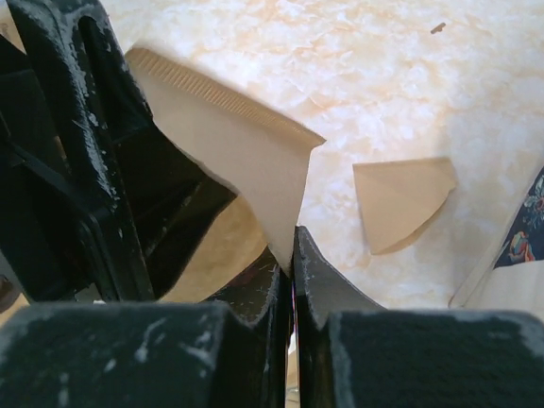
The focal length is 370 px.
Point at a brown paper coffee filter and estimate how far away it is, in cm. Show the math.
Location: (401, 195)
Edge pixels: (361, 210), (445, 200)
Size in the image = √((445 − 361)² + (210 − 200)²) = 85 px
Real size ≈ 9.0 cm
Depth = focal length × real size / size in the image = 370 × 9.0 / 85 = 39.2 cm
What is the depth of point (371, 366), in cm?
3.1
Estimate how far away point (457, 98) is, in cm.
46.9
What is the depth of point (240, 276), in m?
0.093
